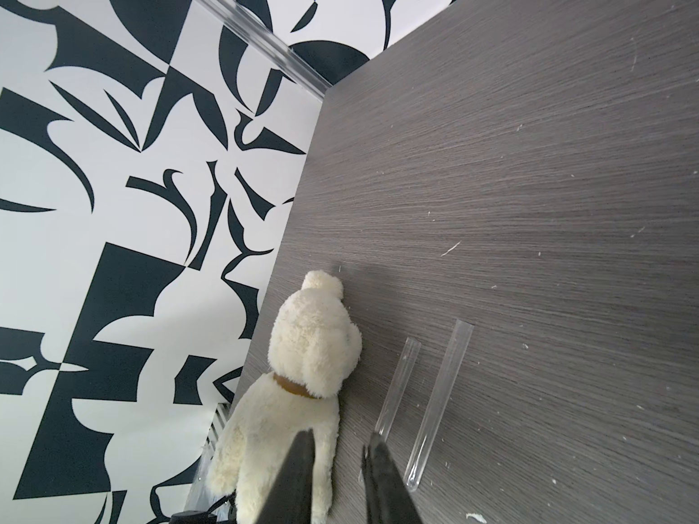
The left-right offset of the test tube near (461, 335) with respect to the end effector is 10.2cm to the right.
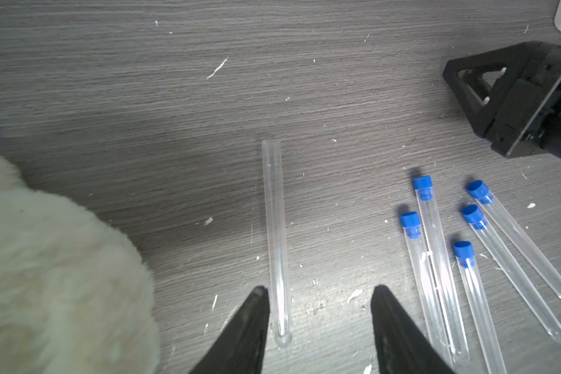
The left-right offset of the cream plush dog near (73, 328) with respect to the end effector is 9.5cm to the left.
